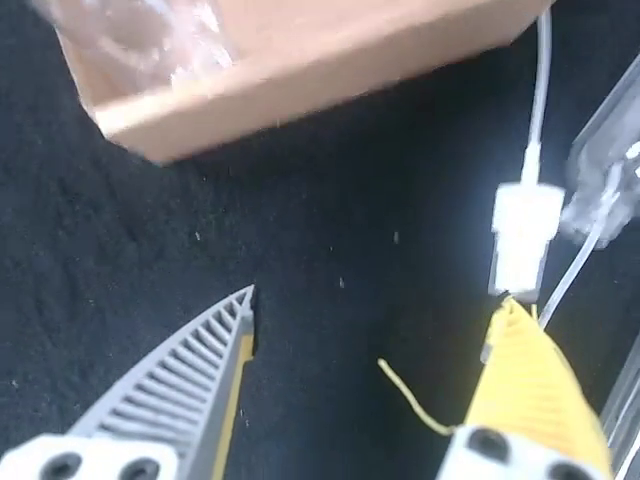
Looking through the camera, the spot at pixel 586,108 is about 19.3 centimetres away.
Looking through the camera, the spot at pixel 466,190 is about 19.0 centimetres away.
Looking through the camera, the spot at pixel 345,421 is about 18.2 centimetres away.
Looking through the camera, the spot at pixel 120,238 is about 18.8 centimetres away.
Looking through the camera, the spot at pixel 300,219 is about 18.9 centimetres away.
